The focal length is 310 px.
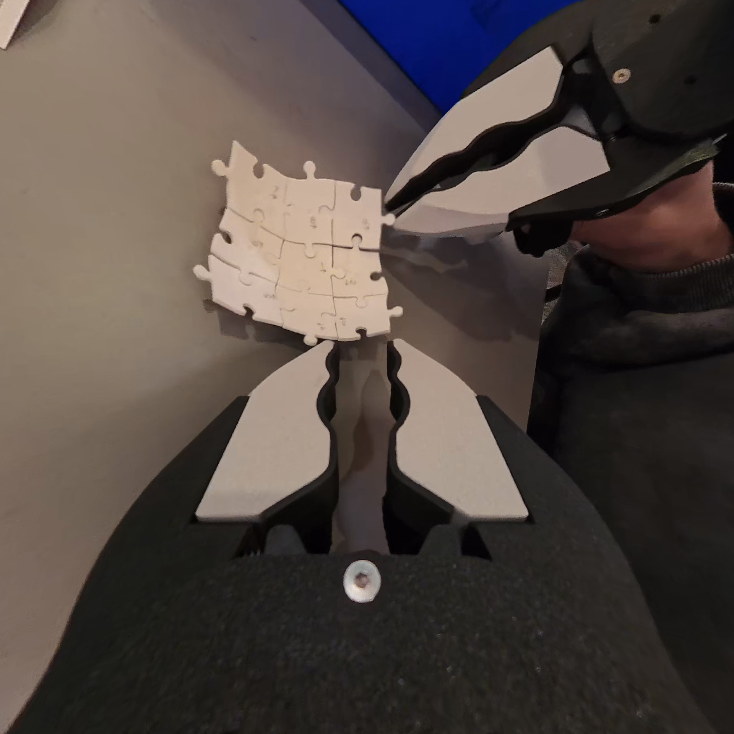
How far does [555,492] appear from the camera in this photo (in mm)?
67

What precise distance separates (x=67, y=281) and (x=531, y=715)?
6.35 inches

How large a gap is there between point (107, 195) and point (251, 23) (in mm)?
130

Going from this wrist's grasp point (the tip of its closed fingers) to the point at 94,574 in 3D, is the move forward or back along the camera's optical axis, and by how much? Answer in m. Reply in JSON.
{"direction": "back", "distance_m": 0.090}

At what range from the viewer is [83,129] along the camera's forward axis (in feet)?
0.388

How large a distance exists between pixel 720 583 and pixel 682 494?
42 millimetres

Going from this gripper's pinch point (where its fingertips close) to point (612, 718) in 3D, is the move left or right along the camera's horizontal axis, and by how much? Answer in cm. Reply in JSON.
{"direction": "right", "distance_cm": 3.1}

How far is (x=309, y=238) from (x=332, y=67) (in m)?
0.126

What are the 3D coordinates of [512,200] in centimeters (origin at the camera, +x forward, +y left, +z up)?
(13.7, -6.5, 7.4)

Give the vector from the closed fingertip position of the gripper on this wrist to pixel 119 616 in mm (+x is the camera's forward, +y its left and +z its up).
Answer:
(-95, 38, -49)

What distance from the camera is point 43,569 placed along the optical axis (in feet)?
0.310

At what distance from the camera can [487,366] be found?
0.703ft

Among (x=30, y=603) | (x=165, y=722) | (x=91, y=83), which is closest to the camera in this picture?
(x=165, y=722)

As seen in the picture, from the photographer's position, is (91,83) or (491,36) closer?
(91,83)

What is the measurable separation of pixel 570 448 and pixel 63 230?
1.000ft

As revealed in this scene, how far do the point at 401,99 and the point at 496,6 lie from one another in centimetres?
6.6

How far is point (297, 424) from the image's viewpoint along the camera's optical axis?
8.3 cm

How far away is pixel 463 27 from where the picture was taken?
187mm

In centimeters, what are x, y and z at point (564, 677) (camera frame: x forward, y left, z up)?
(4.0, -2.6, -4.0)

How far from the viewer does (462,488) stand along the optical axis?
6.8 centimetres

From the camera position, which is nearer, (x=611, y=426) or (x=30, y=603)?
(x=30, y=603)

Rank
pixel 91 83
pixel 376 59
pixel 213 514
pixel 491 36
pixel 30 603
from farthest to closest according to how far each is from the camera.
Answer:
pixel 376 59 > pixel 491 36 > pixel 91 83 > pixel 30 603 > pixel 213 514

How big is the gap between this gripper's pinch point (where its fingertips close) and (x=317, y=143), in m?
0.122

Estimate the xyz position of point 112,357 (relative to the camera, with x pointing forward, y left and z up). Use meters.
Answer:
(0.112, 0.092, 0.003)

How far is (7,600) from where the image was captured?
90mm

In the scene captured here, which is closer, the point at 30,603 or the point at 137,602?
the point at 137,602

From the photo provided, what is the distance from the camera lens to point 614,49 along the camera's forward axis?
0.124m
